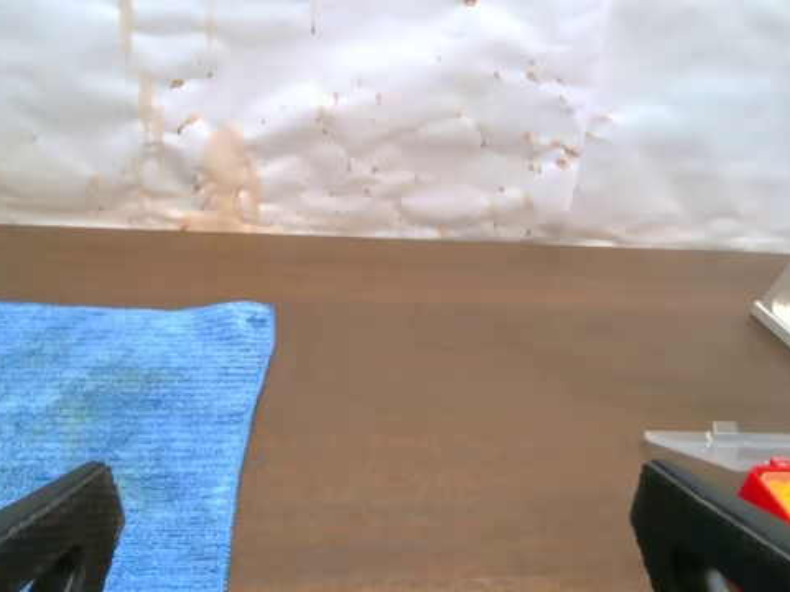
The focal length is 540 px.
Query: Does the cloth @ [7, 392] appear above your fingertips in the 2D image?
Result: Yes.
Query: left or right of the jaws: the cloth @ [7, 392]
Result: Left.
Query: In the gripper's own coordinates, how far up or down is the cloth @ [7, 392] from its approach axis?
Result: Down 5.5 in.
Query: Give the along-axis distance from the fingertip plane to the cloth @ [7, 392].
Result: 7.9 in.
